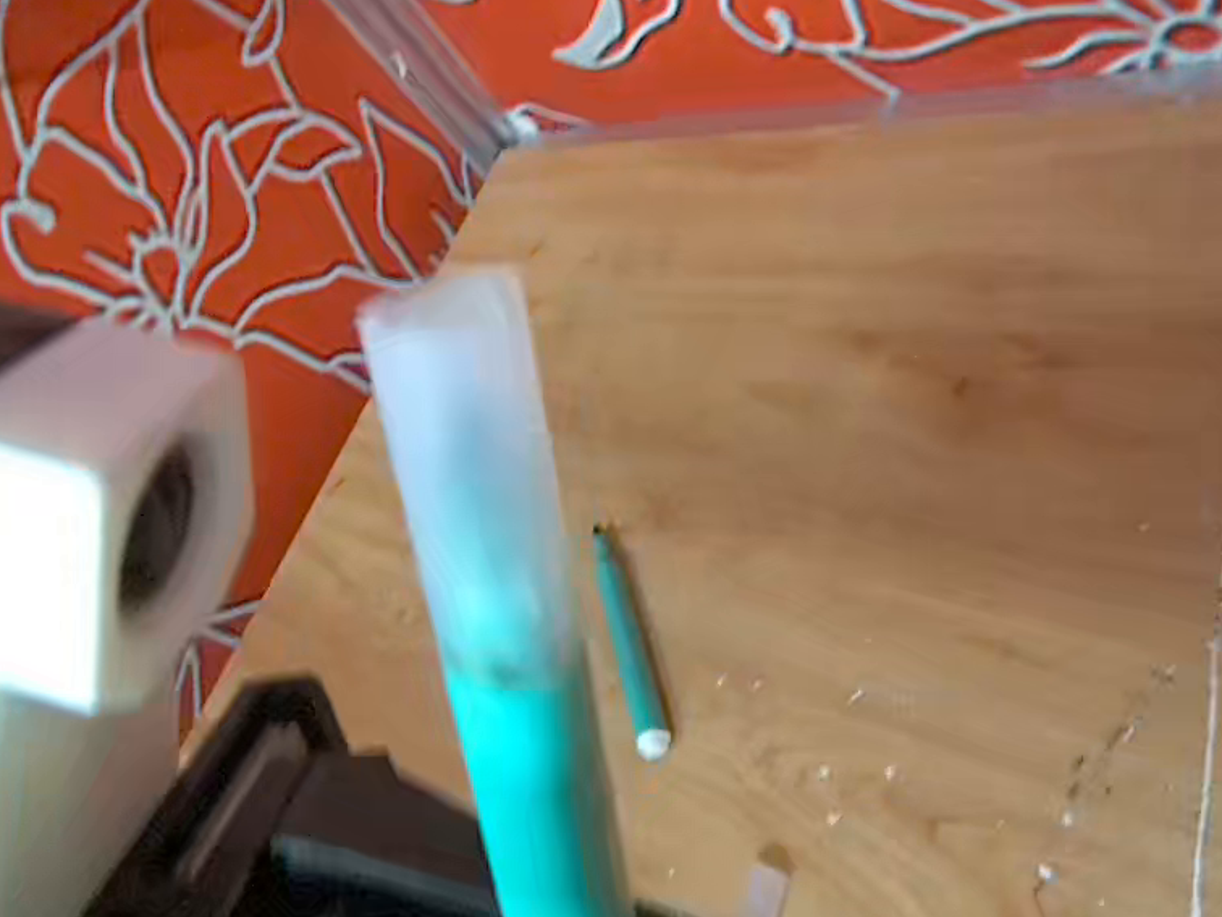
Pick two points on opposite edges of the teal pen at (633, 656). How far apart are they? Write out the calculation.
Real span: about 12.2 cm
Opposite edges: (602, 525), (659, 759)
Apparent span = sqrt((659 - 602)^2 + (759 - 525)^2) = 241 px
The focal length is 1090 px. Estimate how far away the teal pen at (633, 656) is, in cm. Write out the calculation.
Depth = focal length * real span / apparent span = 1090 * 12.2 / 241 = 55.2 cm
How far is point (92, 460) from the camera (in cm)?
10.5
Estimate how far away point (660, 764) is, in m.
0.488
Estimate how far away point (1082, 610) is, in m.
0.411
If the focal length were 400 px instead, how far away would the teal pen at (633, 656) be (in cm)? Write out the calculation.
Depth = focal length * real span / apparent span = 400 * 12.2 / 241 = 20.2 cm
